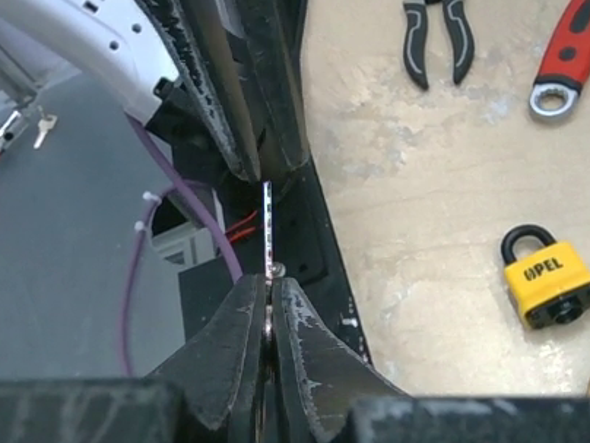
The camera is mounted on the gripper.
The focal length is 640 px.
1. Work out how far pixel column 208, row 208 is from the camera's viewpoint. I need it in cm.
51.4 cm
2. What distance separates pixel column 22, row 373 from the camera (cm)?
51.4 cm
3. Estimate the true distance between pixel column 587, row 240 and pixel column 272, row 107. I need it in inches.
13.2 in
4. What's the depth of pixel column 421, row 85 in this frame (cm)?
51.7 cm
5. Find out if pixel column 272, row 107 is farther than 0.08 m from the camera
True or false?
true
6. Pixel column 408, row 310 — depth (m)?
0.431 m
